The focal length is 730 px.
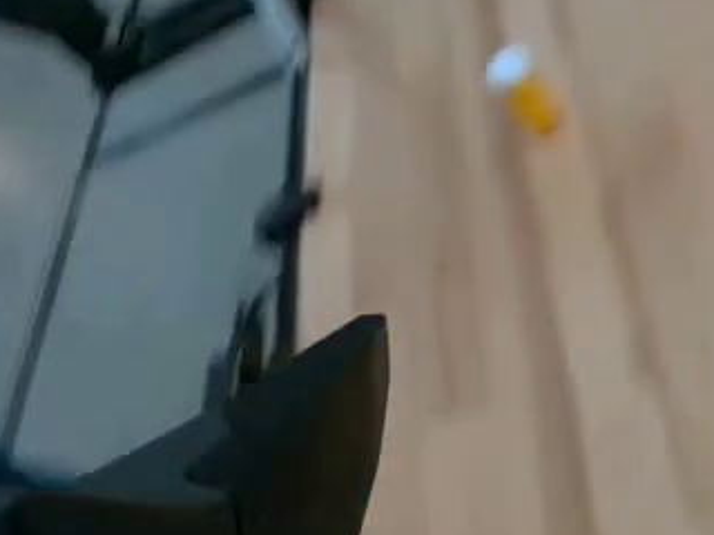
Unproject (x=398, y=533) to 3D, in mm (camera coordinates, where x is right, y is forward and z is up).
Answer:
(24, 395, -141)

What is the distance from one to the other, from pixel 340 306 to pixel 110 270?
1860 mm

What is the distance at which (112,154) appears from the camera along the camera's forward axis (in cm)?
253.9

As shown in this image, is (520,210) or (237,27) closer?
(520,210)

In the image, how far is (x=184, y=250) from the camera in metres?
2.063

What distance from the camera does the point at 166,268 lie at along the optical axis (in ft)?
6.796

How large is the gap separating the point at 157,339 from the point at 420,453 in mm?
1637

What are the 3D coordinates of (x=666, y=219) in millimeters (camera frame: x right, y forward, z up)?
(170, 373, 26)

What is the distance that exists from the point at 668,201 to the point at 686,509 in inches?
6.39

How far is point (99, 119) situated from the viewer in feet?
8.924

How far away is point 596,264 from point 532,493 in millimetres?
127

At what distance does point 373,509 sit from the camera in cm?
41.0

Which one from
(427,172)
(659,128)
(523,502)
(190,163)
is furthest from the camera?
(190,163)

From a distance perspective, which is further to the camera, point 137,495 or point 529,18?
point 529,18

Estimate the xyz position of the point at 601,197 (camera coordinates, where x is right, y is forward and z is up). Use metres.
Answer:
(0.143, 0.404, 0.041)

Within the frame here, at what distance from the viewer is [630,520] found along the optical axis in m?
0.322

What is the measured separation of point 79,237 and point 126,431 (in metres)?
0.801

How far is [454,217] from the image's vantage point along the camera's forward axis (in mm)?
466

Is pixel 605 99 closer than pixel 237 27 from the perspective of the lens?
Yes

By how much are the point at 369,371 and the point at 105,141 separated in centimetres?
269.9

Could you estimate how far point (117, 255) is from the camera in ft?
7.365

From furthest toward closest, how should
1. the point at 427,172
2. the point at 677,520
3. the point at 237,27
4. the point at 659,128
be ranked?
the point at 237,27 > the point at 427,172 > the point at 659,128 > the point at 677,520

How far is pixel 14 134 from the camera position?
303.5cm
